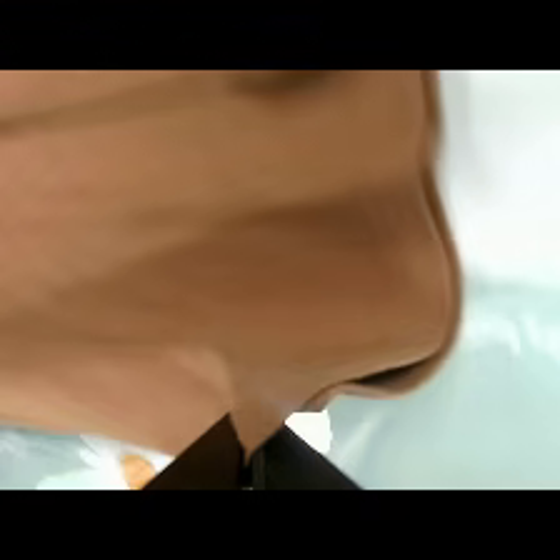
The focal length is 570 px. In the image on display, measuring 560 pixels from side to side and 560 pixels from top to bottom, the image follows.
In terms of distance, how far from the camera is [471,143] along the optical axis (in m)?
0.175

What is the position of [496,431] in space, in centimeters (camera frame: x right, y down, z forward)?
(9.4, 4.5, 21.3)

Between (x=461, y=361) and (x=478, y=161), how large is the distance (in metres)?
0.073

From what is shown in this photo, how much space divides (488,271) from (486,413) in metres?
0.057

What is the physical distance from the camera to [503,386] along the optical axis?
204 mm

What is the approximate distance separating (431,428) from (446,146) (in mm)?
110

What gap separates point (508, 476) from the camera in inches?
8.50

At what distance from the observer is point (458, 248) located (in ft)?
0.629

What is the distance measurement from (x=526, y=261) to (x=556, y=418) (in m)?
0.058

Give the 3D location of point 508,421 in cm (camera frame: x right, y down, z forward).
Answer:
(9.7, 4.0, 20.9)

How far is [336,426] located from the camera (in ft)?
0.833

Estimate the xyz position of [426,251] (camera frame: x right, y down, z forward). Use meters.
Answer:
(0.064, -0.021, 0.199)

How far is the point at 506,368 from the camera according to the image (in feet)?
0.657

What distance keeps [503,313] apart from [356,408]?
0.077 meters

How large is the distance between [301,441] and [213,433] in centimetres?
2.6

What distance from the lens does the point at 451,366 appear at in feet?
0.687

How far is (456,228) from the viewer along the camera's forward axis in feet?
0.621

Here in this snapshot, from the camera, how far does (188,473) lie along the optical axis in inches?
5.45
